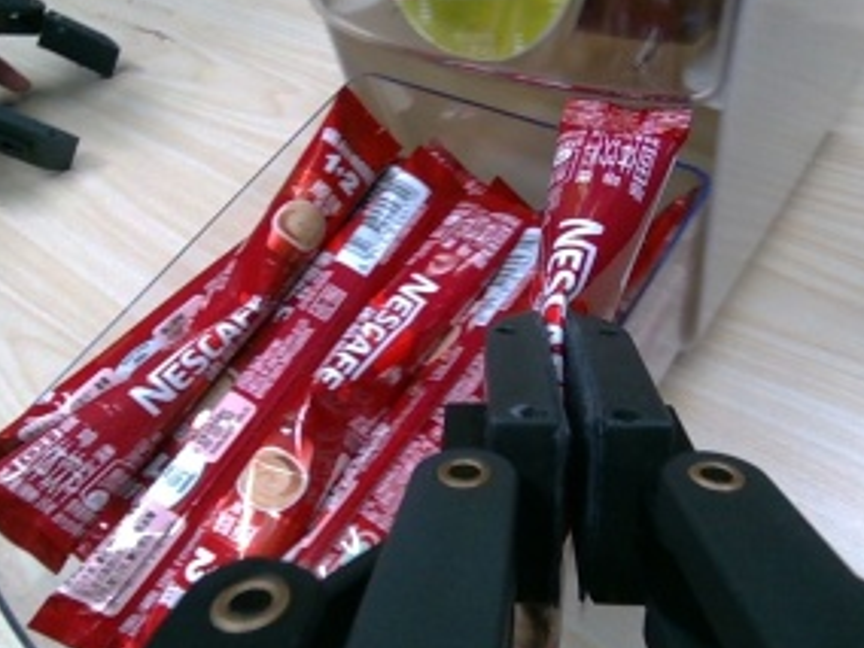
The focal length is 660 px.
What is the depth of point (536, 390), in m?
0.08
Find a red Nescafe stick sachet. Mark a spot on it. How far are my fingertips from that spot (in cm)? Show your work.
Where the fingertips would meet: at (538, 354), depth: about 11.2 cm
Red Nescafe stick sachet: at (41, 494), depth: about 14.1 cm
Ahead = object depth - fingertip depth = 14.1 - 11.2 = 2.9 cm
Right of the fingertips: about -10.4 cm
Down from the fingertips: about 3.2 cm
Straight-line distance = sqrt(ahead^2 + right^2 + down^2) = sqrt(2.9^2 + (-10.4)^2 + 3.2^2) = 11.3 cm
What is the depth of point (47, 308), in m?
0.28
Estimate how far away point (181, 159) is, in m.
0.34
